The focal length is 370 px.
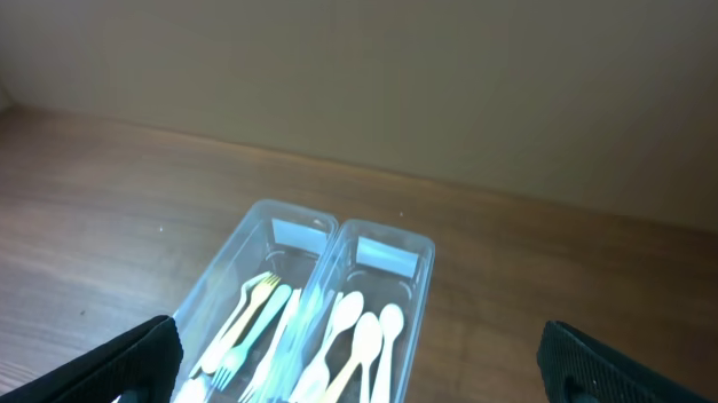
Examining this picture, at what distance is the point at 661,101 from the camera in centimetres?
52.6

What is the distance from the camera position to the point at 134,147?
0.79m

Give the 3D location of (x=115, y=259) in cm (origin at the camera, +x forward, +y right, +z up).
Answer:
(58.7, -38.8, -9.2)

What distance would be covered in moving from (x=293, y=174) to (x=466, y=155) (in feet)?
1.09

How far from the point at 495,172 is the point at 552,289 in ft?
0.75

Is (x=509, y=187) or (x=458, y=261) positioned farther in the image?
(x=509, y=187)

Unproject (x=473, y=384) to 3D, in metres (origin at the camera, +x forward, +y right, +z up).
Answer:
(0.466, 0.144, -0.230)

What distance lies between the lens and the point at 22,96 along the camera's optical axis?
880 millimetres

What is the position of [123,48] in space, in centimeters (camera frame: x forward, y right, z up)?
(70.4, -45.2, 29.4)

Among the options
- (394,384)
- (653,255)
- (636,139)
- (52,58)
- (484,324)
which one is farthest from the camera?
(52,58)

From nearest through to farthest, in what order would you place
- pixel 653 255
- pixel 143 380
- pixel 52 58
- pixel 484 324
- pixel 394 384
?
pixel 143 380 < pixel 394 384 < pixel 484 324 < pixel 653 255 < pixel 52 58

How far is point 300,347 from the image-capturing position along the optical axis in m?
0.47

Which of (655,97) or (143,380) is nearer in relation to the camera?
(143,380)

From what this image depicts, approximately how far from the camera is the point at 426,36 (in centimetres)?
54.6

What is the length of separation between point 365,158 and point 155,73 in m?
0.45

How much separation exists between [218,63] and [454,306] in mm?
582

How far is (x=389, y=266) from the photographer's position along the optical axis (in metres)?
0.56

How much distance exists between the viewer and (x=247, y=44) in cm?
63.2

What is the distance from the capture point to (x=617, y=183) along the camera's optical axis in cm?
63.7

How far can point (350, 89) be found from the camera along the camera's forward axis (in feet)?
2.11

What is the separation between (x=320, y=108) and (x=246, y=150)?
0.21 metres

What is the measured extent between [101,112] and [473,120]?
82.2 cm
